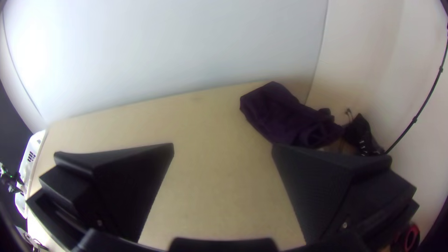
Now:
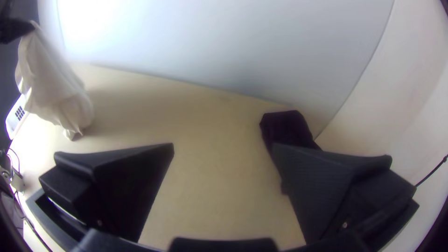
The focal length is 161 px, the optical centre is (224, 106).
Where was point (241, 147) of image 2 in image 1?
[230, 137]
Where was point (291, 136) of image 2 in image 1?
[275, 108]
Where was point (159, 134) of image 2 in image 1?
hidden
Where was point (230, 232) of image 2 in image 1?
[251, 227]
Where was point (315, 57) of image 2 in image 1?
[271, 24]
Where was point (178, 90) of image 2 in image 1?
[151, 107]
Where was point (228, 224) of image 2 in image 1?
[246, 219]
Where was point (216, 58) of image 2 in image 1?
[176, 63]
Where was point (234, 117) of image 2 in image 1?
[212, 112]
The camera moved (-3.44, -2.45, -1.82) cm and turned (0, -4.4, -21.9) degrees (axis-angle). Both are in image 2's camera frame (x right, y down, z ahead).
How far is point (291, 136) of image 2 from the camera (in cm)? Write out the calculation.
Same point in image 1: (275, 108)
Lens distortion: too large to triangulate
Depth ~ 43.3 cm
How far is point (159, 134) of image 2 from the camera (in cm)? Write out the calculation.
Same point in image 1: hidden, so can't triangulate
Depth ~ 41.8 cm
